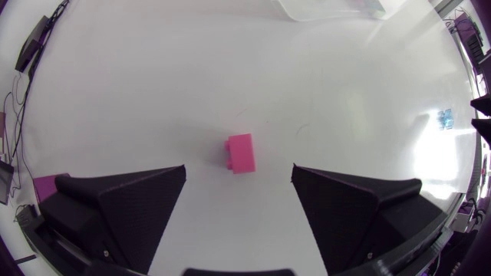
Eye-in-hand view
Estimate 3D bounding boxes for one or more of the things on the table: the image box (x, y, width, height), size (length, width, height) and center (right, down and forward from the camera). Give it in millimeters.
pink toy brick: [224, 133, 31, 41], [31, 25, 32], [-6, 14, 156] mm

